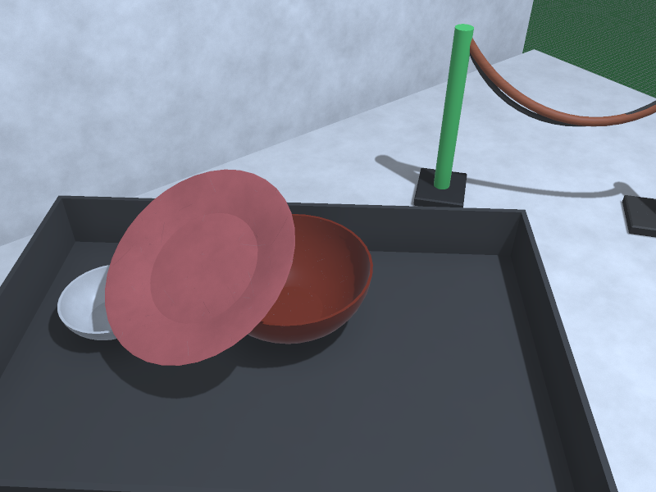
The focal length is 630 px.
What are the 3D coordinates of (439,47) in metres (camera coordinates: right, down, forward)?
(0.220, -0.391, 1.245)

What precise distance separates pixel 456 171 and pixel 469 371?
40.6cm

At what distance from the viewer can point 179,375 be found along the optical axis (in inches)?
27.08

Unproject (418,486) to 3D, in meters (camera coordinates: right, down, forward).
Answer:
(0.084, 0.224, 0.590)

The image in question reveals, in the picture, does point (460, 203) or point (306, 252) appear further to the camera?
point (460, 203)

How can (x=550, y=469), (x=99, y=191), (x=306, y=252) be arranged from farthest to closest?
1. (x=99, y=191)
2. (x=306, y=252)
3. (x=550, y=469)

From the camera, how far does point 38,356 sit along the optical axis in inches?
27.83

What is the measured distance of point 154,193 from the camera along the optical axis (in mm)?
956

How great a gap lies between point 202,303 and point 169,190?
15.8 centimetres

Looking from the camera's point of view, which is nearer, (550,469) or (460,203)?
(550,469)

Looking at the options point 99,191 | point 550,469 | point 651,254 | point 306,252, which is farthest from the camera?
point 99,191

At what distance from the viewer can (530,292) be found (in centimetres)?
74.6

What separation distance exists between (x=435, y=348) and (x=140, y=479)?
1.112ft

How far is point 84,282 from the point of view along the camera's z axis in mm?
758

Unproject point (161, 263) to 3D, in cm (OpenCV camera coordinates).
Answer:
(-18.9, 2.0, 71.8)

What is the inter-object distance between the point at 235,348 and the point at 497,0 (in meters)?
0.94

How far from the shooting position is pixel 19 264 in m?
0.72

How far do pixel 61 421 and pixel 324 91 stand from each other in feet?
2.33

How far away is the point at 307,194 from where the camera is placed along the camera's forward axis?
37.59 inches

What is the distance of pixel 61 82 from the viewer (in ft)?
2.72

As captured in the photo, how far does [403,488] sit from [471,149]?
24.84 inches

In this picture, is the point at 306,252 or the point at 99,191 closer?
the point at 306,252

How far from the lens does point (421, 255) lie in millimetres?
844
